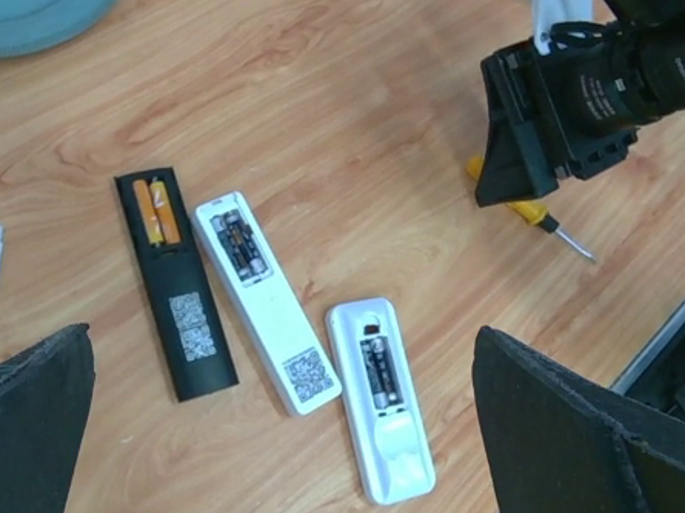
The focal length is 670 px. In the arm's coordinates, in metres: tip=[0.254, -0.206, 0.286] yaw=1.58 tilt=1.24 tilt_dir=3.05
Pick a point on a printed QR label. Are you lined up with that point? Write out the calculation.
Printed QR label: pixel (187, 305)
Spot straight below the gripper: (146, 430)
Offset right in the picture: about 0.018 m
Offset up in the picture: about 0.075 m
Picture right, in the arm's axes = (cos(yaw), sin(yaw)) = (cos(1.58), sin(1.58)) = (-0.009, 1.000)
Picture up, in the arm's axes = (-sin(yaw), cos(yaw)) = (-1.000, -0.009)
Move = offset right * picture right + offset up * picture up = 0.018 * (-0.009, 1.000) + 0.075 * (-1.000, -0.009) = (-0.075, 0.017) m
Target = tip + move = (0.254, -0.206) + (-0.075, 0.017) = (0.179, -0.189) m
Distance to move = sqrt((-0.075)^2 + 0.017^2) = 0.077 m
Lined up (within 0.02 m)? 0.077 >= 0.02, so no
